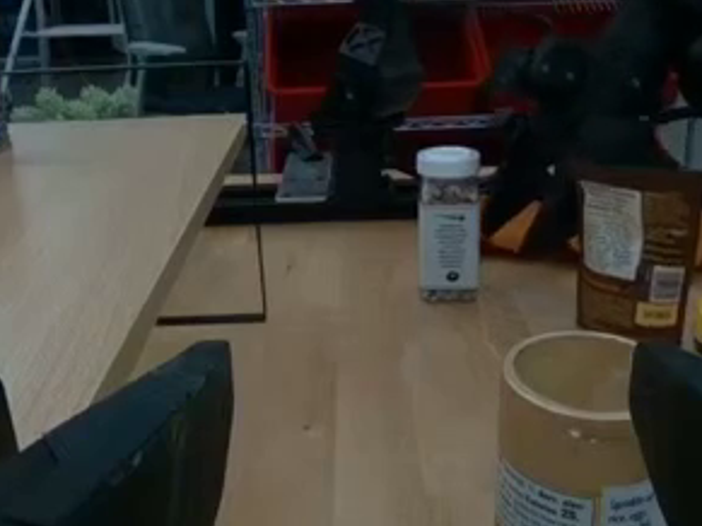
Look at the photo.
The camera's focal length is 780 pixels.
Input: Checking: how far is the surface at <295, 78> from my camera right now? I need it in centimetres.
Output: 203 cm
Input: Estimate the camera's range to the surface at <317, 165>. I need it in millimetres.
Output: 842 mm
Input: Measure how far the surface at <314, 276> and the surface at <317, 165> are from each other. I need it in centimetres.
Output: 24 cm
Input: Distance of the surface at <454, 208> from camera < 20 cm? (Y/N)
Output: N
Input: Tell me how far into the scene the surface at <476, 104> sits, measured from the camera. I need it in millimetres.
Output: 2012 mm
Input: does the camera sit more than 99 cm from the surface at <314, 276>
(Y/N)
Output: N
